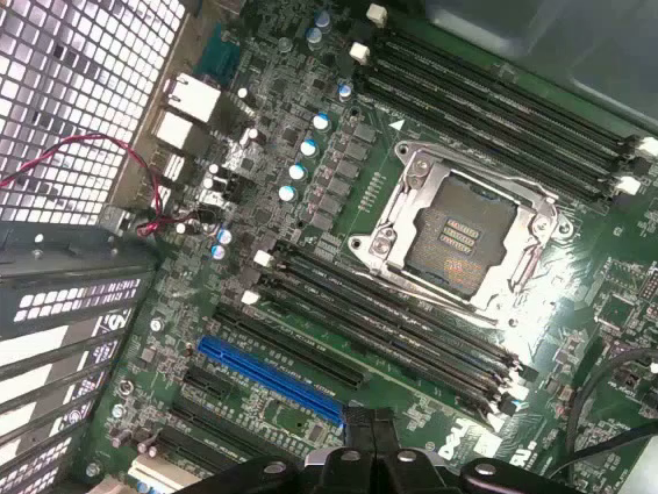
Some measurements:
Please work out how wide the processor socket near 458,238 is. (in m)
0.105m
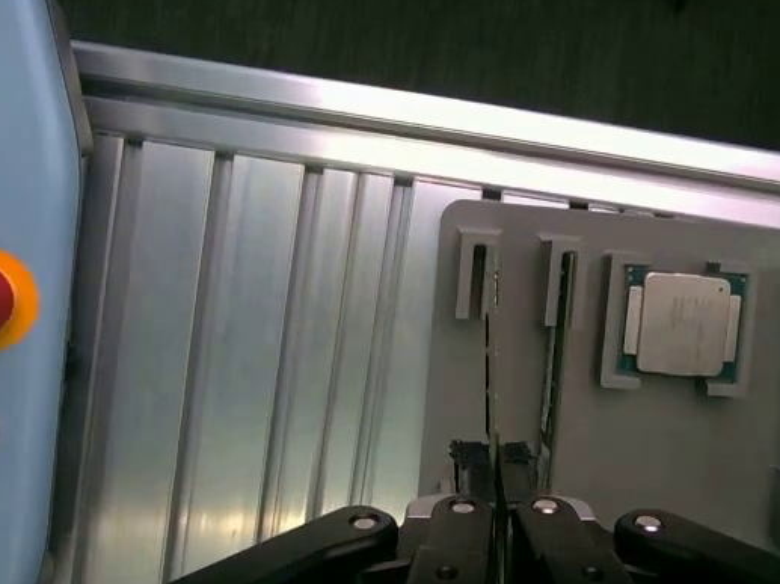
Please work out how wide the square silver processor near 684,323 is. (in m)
0.037m
